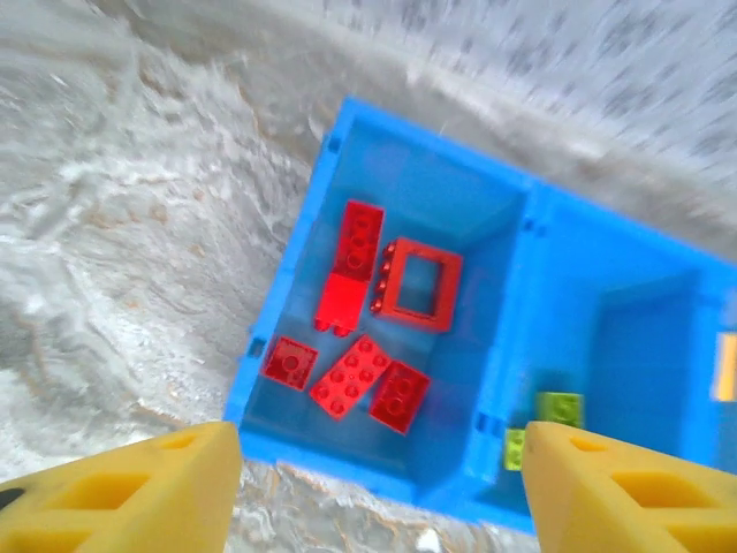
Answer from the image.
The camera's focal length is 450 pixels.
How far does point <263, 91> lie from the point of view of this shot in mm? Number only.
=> 404
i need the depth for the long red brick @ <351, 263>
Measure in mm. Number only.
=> 370
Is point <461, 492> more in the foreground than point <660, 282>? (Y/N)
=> Y
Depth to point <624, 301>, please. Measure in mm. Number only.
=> 407
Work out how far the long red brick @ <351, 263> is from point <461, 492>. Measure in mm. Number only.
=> 186
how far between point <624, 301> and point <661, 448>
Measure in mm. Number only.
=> 136
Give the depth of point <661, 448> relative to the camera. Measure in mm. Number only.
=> 317
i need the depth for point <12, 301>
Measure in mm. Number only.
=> 326
